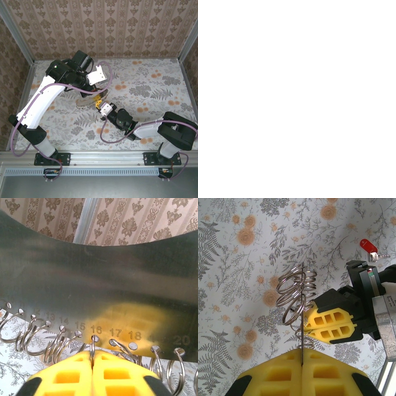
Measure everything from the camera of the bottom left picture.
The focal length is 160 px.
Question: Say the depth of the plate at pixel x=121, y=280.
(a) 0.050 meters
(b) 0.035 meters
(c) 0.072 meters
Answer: (c) 0.072 meters

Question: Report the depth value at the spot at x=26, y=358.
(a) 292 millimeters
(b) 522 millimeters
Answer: (a) 292 millimeters

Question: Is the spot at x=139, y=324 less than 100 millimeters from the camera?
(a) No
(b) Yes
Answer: (b) Yes

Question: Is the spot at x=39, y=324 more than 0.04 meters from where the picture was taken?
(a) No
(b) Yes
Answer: (b) Yes

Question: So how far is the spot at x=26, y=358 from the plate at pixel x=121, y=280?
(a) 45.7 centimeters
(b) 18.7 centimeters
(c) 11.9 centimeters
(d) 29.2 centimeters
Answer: (d) 29.2 centimeters

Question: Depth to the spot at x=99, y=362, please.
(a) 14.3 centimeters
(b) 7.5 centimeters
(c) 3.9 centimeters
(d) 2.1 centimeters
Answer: (b) 7.5 centimeters

